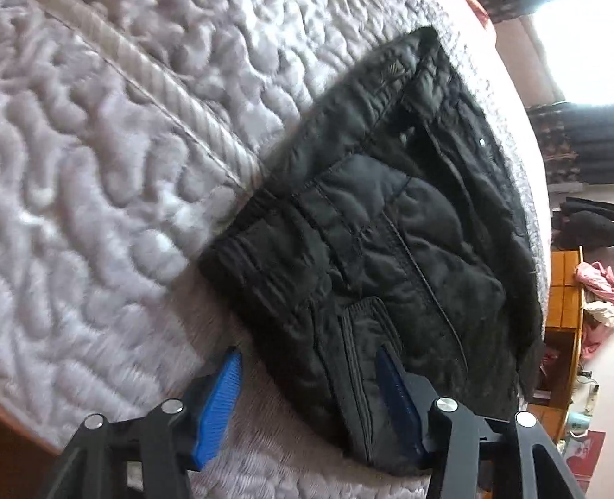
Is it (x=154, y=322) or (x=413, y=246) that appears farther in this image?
(x=413, y=246)

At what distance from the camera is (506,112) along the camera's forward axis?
1.656ft

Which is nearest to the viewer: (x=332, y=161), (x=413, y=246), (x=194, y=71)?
(x=194, y=71)

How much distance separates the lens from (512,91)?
2.619ft

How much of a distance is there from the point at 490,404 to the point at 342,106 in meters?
0.399

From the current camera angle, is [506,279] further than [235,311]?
Yes

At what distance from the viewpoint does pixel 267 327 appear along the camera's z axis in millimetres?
118

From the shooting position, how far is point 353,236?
0.136 m

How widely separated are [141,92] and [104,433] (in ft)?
0.407

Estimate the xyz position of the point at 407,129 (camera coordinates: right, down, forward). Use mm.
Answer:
(66, -82, 171)

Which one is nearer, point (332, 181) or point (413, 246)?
point (332, 181)

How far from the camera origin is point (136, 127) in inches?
3.64

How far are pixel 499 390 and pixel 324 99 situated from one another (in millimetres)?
422

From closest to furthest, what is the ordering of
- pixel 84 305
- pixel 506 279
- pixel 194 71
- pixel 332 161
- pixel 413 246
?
pixel 84 305 < pixel 194 71 < pixel 332 161 < pixel 413 246 < pixel 506 279

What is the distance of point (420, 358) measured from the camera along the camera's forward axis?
0.559ft

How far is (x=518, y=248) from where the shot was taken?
9.61 inches

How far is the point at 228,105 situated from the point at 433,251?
0.486 ft

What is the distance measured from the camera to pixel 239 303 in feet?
0.382

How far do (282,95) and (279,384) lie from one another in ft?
0.474

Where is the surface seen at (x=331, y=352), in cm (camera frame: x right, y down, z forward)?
(1.2, 4.8, 12.7)

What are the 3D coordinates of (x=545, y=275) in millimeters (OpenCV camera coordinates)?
(756, 61, 668)

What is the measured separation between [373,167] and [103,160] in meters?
0.130

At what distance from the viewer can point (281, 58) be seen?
12.7 centimetres
